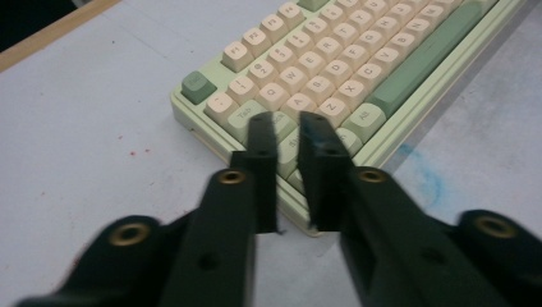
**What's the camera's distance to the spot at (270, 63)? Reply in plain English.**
0.196 m, roughly.

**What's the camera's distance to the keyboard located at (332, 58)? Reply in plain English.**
0.194 m, roughly.

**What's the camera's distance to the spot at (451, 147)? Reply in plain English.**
0.173 m, roughly.

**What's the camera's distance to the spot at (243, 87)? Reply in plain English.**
0.183 m, roughly.

